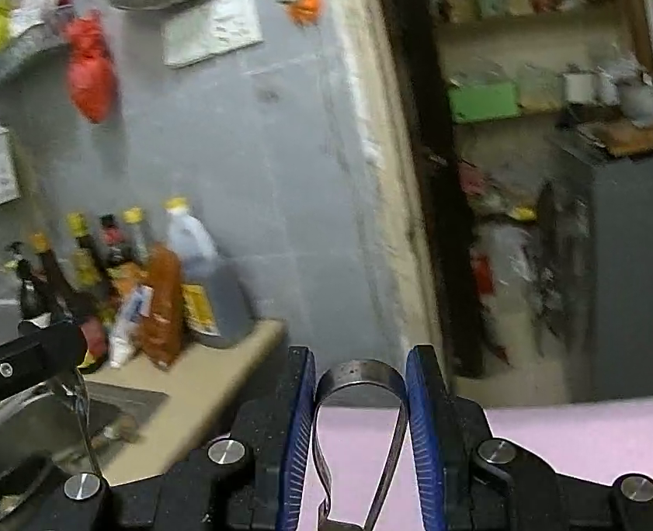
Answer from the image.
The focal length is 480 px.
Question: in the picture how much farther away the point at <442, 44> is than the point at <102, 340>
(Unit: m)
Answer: 0.959m.

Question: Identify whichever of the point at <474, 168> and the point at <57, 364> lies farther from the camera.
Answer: The point at <474, 168>.

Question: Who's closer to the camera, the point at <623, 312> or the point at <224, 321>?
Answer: The point at <224, 321>.

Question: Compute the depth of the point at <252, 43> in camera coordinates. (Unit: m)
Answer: 0.656m.

